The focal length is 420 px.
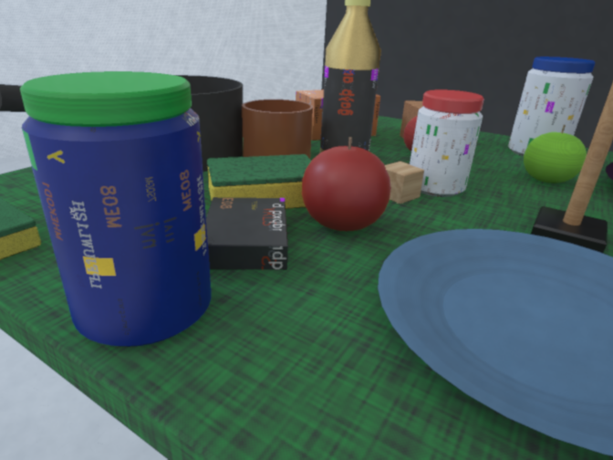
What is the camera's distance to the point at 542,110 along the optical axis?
1.979 ft

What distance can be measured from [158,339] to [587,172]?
14.77 inches

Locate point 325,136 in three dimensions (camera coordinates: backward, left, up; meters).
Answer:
(-0.571, -0.024, 0.126)

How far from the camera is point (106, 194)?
19.9 cm

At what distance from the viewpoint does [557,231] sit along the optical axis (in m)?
0.387

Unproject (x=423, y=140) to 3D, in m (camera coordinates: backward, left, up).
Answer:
(-0.466, -0.127, 0.098)

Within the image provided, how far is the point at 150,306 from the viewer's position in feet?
0.767

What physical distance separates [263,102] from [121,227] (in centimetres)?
40.3

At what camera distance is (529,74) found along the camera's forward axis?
2.016ft

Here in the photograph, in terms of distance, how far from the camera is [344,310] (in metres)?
0.291

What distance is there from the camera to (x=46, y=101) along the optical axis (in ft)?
0.601

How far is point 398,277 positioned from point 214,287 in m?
0.133

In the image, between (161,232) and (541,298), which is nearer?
(161,232)

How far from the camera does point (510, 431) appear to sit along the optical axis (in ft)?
0.698

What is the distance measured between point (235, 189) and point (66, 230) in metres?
0.211
